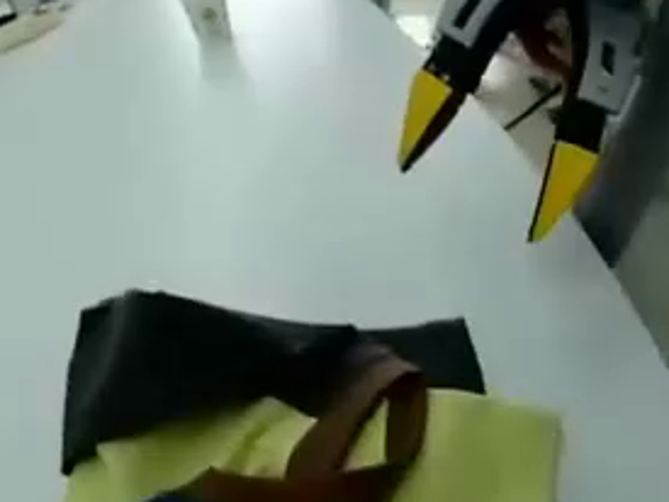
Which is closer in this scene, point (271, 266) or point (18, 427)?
point (18, 427)

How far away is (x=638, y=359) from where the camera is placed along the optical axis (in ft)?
0.776

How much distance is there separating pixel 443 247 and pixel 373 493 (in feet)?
0.548

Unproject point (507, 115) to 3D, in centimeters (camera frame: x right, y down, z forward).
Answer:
(71.0, -53.4, 194.1)

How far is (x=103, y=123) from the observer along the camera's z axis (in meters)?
0.522

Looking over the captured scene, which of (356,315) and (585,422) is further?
(356,315)

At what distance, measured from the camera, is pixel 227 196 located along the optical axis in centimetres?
37.8

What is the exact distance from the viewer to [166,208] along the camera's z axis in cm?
37.5

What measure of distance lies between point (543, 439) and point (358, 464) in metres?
0.084

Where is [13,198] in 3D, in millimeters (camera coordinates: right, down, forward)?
(-308, -58, 431)

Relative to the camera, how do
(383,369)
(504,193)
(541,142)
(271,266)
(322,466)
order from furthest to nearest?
(541,142) > (504,193) > (271,266) > (383,369) > (322,466)

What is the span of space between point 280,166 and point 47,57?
0.740 metres

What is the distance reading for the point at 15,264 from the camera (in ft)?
1.142

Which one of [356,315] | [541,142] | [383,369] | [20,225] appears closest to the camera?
[383,369]

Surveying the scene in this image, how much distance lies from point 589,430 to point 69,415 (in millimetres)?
248

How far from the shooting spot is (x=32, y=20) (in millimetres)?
1209

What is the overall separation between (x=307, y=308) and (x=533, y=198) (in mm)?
178

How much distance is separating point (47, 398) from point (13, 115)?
55.7cm

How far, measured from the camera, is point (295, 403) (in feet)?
0.755

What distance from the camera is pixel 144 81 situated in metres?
0.602

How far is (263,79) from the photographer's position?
53.8 centimetres

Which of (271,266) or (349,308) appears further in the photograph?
(271,266)

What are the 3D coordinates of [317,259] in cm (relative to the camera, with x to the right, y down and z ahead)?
(-1.0, 0.5, 31.5)
